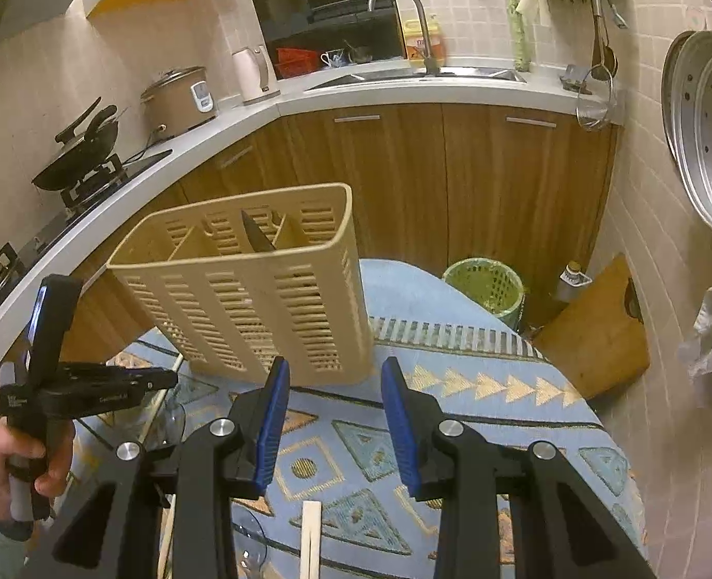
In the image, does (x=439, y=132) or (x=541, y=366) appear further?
(x=439, y=132)

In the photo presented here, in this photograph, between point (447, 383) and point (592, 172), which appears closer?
point (447, 383)

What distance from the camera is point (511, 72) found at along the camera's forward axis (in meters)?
0.863

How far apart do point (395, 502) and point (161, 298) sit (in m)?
0.221

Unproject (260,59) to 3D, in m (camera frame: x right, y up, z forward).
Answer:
(-0.339, 0.857, 0.919)

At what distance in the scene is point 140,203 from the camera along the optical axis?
53.6cm

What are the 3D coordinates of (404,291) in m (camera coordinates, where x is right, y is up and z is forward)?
(0.050, -0.002, 0.325)

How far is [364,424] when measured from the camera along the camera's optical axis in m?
0.231

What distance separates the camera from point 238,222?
0.749 ft

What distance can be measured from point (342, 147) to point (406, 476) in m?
0.984

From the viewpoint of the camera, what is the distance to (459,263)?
3.375ft

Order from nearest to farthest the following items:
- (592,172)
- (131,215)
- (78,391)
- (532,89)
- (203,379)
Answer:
(78,391) < (203,379) < (131,215) < (532,89) < (592,172)

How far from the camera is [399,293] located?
323mm

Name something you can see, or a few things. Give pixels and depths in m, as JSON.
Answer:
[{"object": "pale stick", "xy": [311, 561], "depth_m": 0.156}]

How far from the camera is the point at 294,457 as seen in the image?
0.217 meters

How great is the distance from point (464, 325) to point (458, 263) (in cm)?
79.5

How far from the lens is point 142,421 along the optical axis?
0.803ft

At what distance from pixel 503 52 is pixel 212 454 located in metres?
1.460
